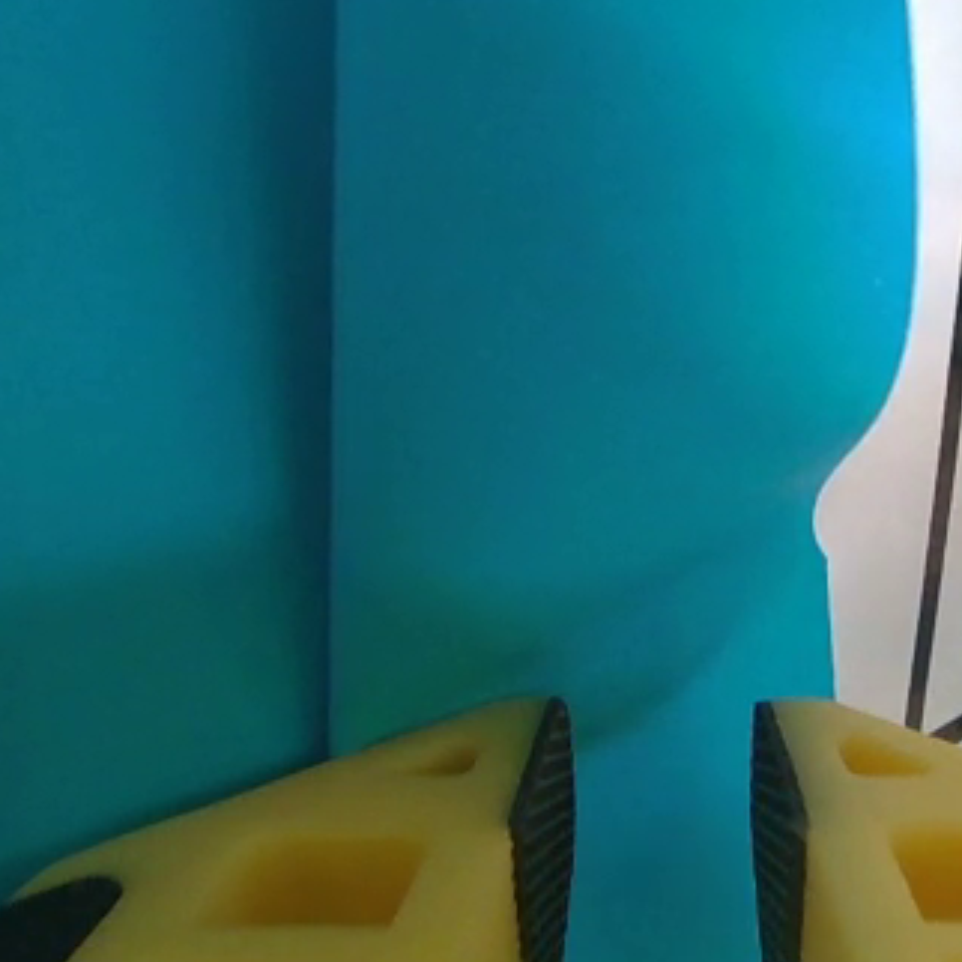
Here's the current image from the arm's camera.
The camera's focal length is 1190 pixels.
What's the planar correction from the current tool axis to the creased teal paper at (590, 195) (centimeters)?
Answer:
Left: 0.5 centimeters, then up: 4.3 centimeters.
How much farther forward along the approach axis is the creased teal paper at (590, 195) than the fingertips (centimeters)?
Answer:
About 1.1 centimeters.
